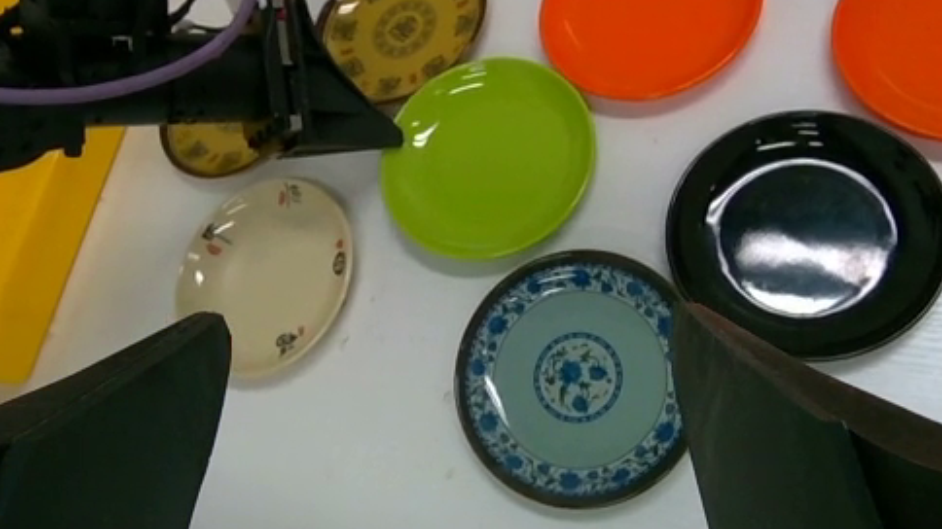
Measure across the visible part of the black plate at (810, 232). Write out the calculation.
Actual span ≈ 15.0 cm
Edges: (693, 163), (937, 296)
Span in pixels = √((937 − 693)² + (296 − 163)²) = 278 px
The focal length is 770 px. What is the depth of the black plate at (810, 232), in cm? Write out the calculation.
Distance = focal length × actual span ÷ span in pixels = 770 × 15.0 ÷ 278 = 41.5 cm
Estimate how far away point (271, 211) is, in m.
0.588
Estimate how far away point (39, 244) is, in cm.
61.5
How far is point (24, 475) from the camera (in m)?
0.082
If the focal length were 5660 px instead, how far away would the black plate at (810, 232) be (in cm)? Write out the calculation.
Distance = focal length × actual span ÷ span in pixels = 5660 × 15.0 ÷ 278 = 305.4 cm
